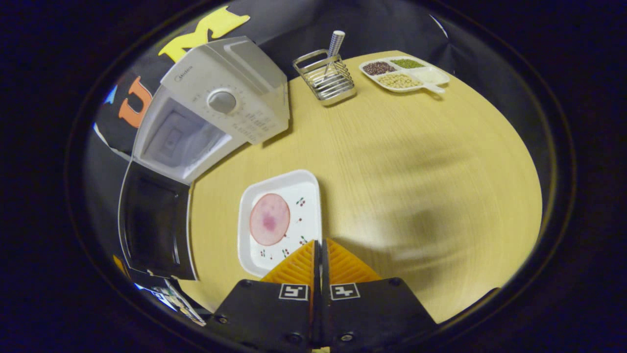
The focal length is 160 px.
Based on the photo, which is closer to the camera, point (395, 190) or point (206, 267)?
point (395, 190)

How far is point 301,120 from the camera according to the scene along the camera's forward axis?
272 millimetres

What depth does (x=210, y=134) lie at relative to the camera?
0.357 m

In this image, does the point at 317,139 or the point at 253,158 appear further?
the point at 253,158

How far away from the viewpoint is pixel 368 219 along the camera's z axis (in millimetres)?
159

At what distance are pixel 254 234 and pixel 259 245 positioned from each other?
0.83 inches

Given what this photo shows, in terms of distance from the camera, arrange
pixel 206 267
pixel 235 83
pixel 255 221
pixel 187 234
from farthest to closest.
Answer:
1. pixel 187 234
2. pixel 206 267
3. pixel 255 221
4. pixel 235 83

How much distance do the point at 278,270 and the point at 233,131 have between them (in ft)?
0.798

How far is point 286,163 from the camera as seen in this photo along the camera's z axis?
0.246 meters

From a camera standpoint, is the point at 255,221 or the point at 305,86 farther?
the point at 305,86

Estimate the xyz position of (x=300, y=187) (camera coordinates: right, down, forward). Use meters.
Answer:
(-0.019, 0.010, 0.199)

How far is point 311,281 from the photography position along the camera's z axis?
3.07 inches

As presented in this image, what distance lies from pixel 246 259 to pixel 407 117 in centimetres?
33.0

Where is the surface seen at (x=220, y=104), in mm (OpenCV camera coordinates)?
(-131, -119, 163)

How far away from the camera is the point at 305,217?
179 millimetres

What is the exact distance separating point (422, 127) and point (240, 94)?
24.9 centimetres

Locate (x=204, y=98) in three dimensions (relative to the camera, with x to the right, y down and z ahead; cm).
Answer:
(-15.3, -12.8, 14.7)

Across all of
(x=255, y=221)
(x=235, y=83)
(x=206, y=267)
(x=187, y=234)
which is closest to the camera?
(x=235, y=83)

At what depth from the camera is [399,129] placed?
17.8cm

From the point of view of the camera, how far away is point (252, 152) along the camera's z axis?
30.5cm

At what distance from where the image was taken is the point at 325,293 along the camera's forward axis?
0.060 meters

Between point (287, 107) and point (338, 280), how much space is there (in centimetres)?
32.0

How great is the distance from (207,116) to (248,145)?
146 mm
